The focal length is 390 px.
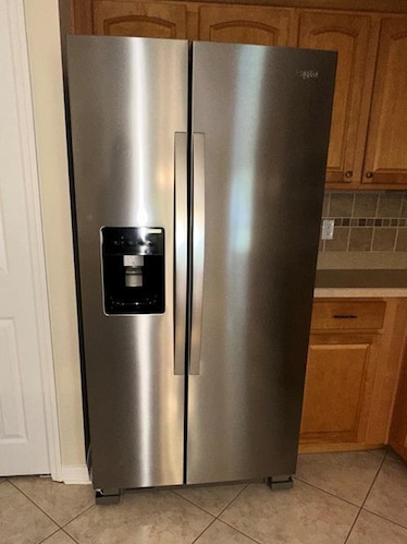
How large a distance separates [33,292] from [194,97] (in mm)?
997

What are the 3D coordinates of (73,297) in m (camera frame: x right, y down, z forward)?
(-0.58, 0.12, 1.68)

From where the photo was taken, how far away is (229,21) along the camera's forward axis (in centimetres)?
193

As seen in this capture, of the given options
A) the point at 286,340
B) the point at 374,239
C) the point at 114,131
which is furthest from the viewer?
the point at 374,239

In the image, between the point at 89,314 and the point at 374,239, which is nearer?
the point at 89,314

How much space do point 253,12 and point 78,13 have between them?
775 millimetres

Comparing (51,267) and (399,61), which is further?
(399,61)

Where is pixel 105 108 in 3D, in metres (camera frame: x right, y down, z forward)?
(-0.33, -0.53, 1.34)

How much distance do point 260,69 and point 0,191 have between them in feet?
3.50

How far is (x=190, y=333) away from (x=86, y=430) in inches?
31.8

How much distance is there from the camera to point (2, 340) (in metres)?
1.65

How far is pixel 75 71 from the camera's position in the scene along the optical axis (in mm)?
1312

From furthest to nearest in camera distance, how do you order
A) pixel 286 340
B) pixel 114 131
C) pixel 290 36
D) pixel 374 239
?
pixel 374 239 > pixel 290 36 > pixel 286 340 > pixel 114 131

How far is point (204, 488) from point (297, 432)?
0.54 metres

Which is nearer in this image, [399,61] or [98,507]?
[98,507]

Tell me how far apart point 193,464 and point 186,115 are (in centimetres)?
142

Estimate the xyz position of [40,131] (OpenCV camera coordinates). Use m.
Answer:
(-0.64, -0.54, 1.56)

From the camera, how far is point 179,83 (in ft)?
4.48

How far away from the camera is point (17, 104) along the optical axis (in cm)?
151

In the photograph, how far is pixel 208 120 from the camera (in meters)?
1.40

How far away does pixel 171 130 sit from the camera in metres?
1.38

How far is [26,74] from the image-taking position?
1.51 metres

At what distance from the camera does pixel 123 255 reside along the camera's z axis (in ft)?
4.70
